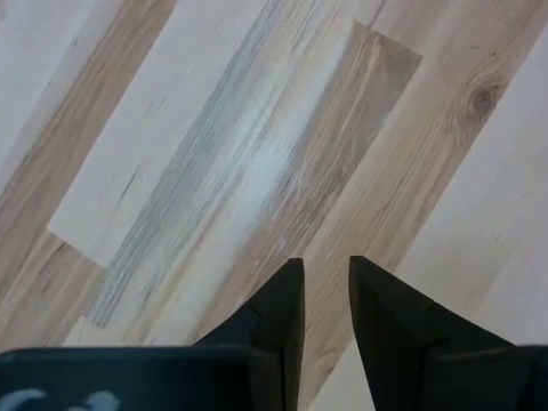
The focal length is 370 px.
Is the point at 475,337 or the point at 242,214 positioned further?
the point at 242,214

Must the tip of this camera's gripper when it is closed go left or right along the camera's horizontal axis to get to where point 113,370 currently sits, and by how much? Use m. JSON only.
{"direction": "left", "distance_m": 0.031}

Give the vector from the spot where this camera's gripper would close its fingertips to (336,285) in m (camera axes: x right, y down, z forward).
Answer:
(0.017, 0.021, 0.081)

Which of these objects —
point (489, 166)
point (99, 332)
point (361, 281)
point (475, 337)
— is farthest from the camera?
point (99, 332)

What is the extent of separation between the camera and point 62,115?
0.216 meters

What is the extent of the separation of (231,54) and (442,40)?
0.111 m

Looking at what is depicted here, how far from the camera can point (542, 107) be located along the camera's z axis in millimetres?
177

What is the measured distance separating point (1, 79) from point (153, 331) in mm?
171

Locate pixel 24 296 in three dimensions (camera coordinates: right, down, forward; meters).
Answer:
(-0.142, 0.052, 0.215)

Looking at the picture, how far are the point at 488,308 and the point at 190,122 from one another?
182mm

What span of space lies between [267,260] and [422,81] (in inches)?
4.84

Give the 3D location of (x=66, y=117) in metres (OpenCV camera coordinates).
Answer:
(-0.118, -0.050, 0.215)

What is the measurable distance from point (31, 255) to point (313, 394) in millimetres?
175

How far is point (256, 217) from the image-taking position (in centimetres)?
19.7

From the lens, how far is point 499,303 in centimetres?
17.7

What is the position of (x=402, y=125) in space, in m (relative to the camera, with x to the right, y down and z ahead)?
(0.066, -0.041, 0.188)

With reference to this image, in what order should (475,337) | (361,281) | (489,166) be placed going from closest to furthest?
(475,337) → (361,281) → (489,166)

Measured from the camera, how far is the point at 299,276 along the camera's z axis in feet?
0.296

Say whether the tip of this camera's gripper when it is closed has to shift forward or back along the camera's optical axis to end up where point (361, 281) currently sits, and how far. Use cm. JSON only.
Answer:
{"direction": "back", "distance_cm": 2.1}

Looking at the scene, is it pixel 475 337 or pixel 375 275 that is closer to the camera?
pixel 475 337

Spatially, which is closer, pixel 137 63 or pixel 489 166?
pixel 489 166

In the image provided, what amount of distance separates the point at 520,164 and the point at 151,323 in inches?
8.24

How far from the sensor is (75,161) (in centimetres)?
21.3

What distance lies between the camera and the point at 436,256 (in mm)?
183

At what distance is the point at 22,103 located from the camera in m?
0.220

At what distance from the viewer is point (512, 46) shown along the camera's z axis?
7.12 inches

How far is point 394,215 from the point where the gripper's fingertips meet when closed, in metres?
0.092
